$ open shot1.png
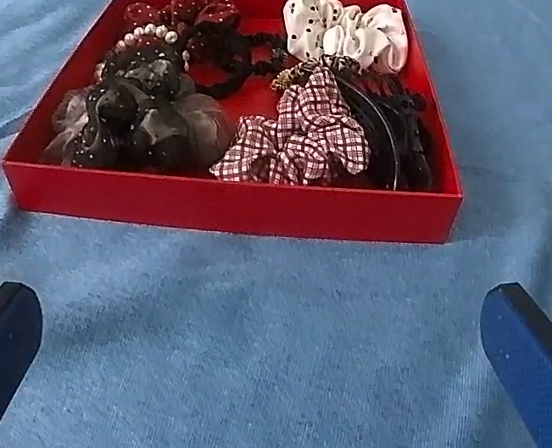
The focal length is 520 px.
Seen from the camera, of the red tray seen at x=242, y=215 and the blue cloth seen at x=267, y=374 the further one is the red tray.
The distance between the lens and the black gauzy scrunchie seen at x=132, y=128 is 10.0 in.
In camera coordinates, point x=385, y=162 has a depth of 10.1 in.
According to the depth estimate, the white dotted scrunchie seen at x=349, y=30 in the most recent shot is 13.7 in from the camera.
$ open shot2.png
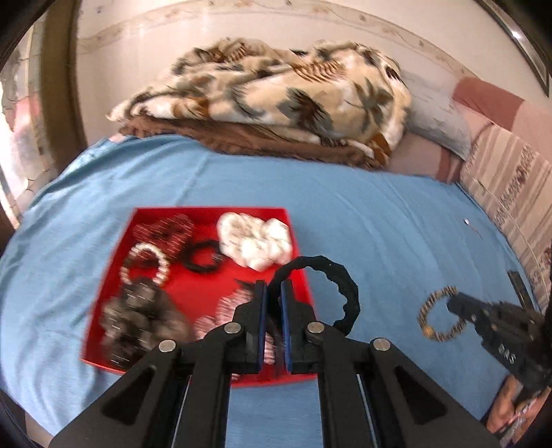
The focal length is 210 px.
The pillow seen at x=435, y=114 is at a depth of 18.1 in.
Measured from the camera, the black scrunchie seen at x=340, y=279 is 4.5 in away.
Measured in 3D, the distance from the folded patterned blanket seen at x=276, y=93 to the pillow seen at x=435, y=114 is 20.5 in.
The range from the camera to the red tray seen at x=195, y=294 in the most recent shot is 8.9 in.
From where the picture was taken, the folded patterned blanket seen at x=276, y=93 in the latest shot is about 17.0 in away.
